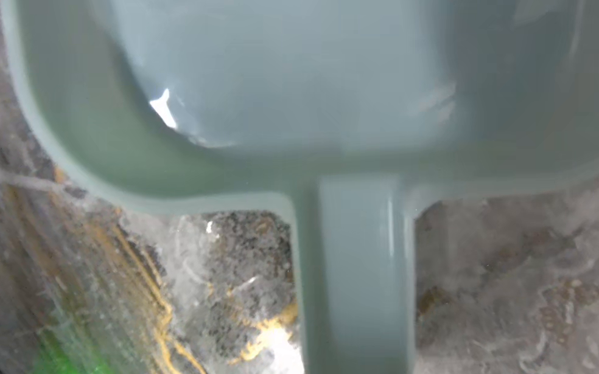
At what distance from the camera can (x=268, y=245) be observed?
104 mm

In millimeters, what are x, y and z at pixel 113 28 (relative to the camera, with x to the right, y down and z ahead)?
(-42, -34, 94)

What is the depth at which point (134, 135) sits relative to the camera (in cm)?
9.7

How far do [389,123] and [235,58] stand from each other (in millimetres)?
38

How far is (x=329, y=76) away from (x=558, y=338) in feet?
0.282

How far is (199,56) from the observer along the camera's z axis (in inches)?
3.73

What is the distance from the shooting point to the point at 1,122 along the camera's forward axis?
10.1 centimetres

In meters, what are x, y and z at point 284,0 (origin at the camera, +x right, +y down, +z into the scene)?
(-0.003, -0.039, 0.091)

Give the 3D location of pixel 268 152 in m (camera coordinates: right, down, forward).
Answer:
(-0.007, -0.008, 0.098)

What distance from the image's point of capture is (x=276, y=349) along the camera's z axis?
110 millimetres

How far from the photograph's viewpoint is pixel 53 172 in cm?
10.3

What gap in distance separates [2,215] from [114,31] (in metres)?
0.053

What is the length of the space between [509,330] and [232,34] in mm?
97

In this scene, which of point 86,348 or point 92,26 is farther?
point 86,348

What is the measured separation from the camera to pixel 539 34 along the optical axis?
0.088 m

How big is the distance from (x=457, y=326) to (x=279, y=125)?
0.067 meters

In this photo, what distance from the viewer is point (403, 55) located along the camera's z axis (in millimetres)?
91

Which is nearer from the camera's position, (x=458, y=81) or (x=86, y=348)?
(x=458, y=81)

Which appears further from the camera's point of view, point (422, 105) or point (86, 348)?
point (86, 348)

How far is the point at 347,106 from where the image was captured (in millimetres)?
95

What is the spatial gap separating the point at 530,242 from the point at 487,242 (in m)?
0.010
